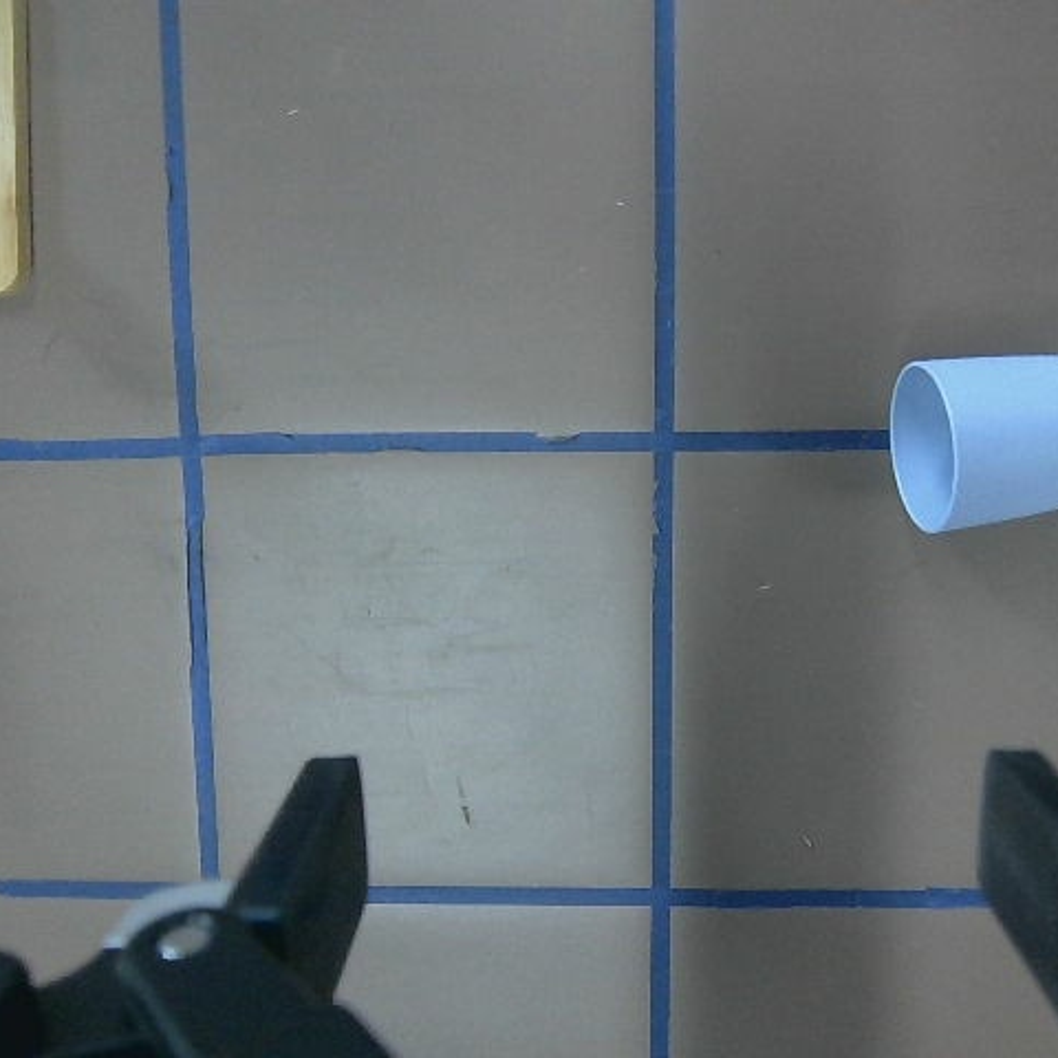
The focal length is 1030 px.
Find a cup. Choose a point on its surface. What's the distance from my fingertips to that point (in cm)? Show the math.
Where the fingertips would meet: at (671, 775), depth: about 15.9 cm
Cup: at (999, 439), depth: about 43.2 cm
Forward = object depth - fingertip depth = 43.2 - 15.9 = 27.3 cm
Right of the fingertips: about 15.7 cm
Down from the fingertips: about -7.4 cm
Total distance = sqrt(forward^2 + right^2 + down^2) = sqrt(27.3^2 + 15.7^2 + (-7.4)^2) = 32.4 cm
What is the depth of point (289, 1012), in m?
0.082
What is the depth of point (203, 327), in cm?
51.3
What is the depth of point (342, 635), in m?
0.529
